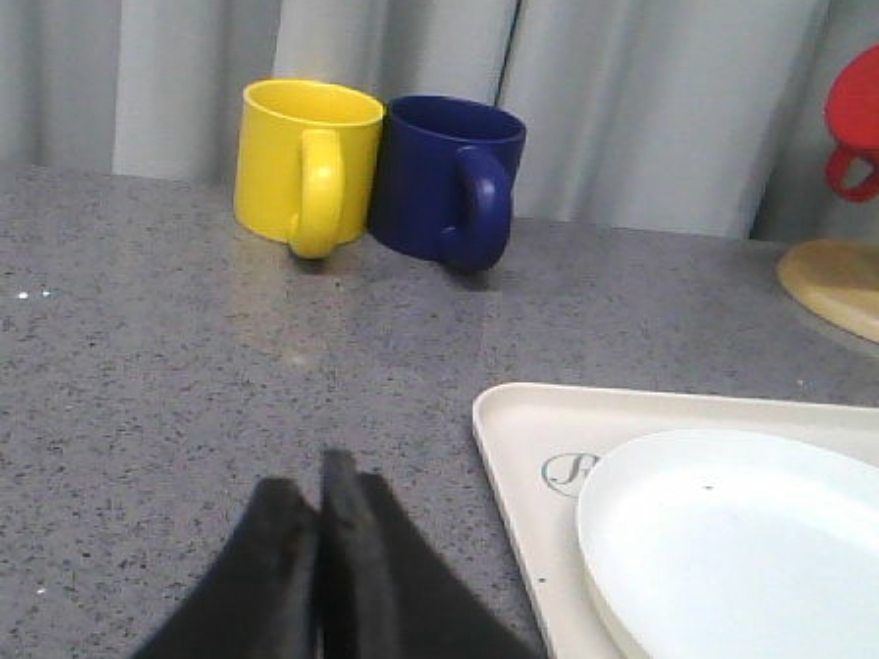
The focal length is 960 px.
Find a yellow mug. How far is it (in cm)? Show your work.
Location: (307, 130)
Edges: (237, 157), (371, 179)
Span in the image = √((371 − 237)² + (179 − 157)²) = 136 px
Real span ≈ 8.4 cm
Depth = focal length × real span ÷ span in the image = 960 × 8.4 ÷ 136 = 59.3 cm
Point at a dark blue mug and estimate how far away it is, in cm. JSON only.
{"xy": [442, 206], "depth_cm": 58.3}
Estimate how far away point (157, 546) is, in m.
0.353
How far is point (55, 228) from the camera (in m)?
0.576
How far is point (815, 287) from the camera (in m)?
0.614
